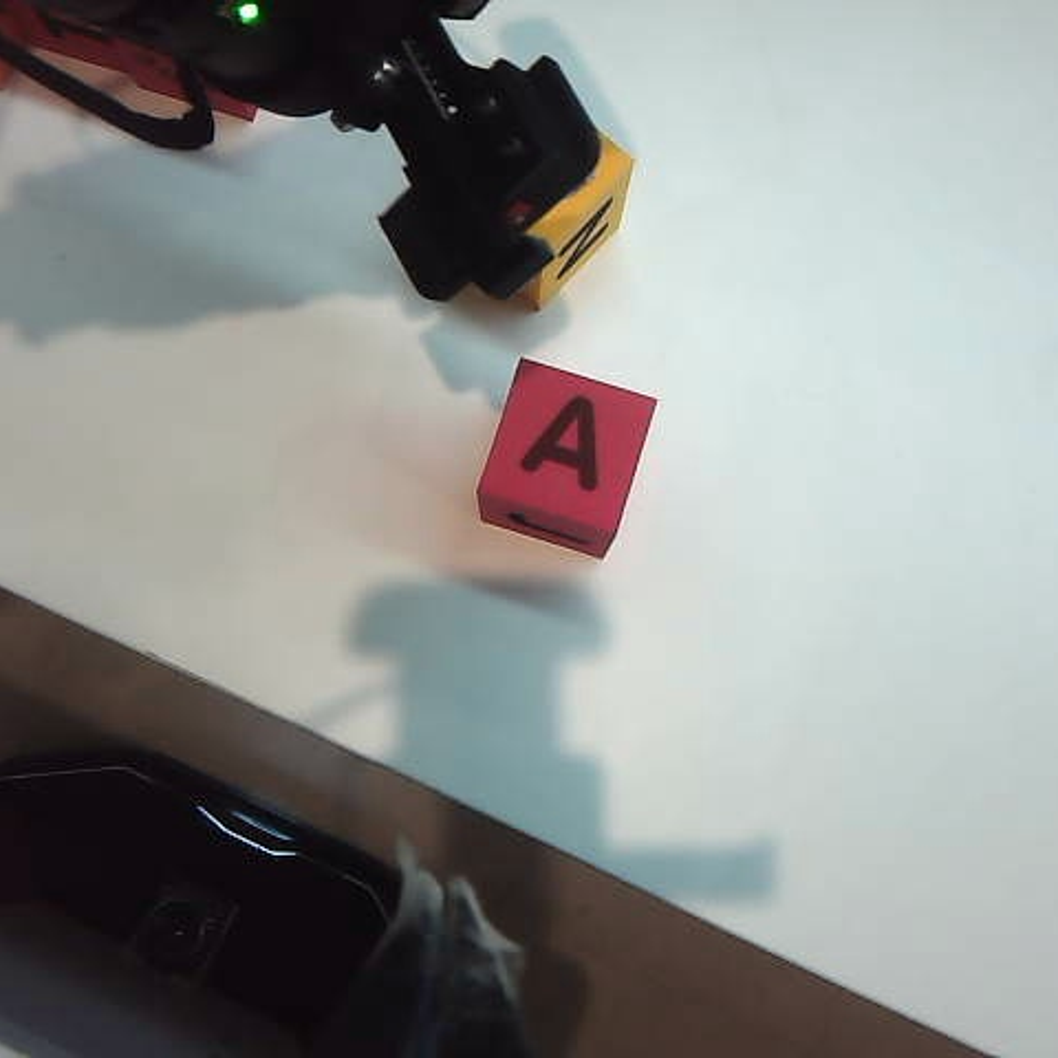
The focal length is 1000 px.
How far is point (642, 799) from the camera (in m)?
0.371
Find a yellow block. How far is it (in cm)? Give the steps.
Pixel: (585, 219)
Edges: (523, 296), (628, 154)
Size in pixels = √((628 - 523)² + (296 - 154)²) = 177 px
True size ≈ 6.5 cm
Depth = focal length × true size / size in pixels = 1000 × 6.5 / 177 = 36.7 cm
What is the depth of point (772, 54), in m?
0.433
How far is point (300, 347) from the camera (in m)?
0.401
